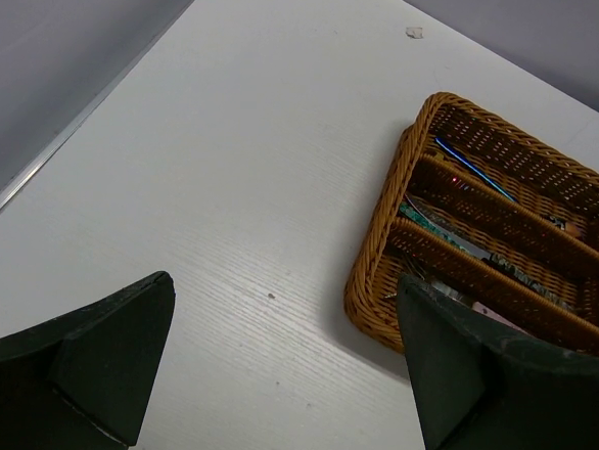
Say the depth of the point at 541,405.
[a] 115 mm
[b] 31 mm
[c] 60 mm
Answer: [c]
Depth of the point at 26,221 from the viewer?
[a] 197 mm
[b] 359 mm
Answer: [b]
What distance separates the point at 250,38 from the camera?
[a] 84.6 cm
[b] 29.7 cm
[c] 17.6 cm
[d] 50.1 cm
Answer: [d]
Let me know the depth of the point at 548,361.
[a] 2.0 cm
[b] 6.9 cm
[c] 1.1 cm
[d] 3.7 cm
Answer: [b]
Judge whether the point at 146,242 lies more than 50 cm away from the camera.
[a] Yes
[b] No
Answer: [b]
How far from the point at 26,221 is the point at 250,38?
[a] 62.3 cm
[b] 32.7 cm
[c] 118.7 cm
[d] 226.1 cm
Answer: [b]
